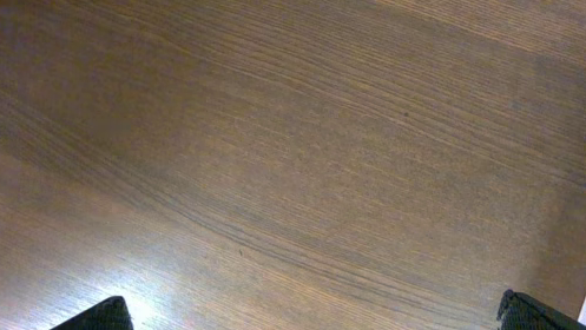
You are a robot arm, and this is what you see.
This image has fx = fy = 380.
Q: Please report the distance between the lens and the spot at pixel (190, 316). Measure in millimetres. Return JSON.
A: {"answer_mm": 406}
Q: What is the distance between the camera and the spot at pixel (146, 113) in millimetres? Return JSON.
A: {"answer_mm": 417}
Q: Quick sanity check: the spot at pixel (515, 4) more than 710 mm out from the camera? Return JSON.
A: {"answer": false}
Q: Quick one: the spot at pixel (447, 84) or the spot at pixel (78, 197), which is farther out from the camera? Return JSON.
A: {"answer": "spot at pixel (78, 197)"}
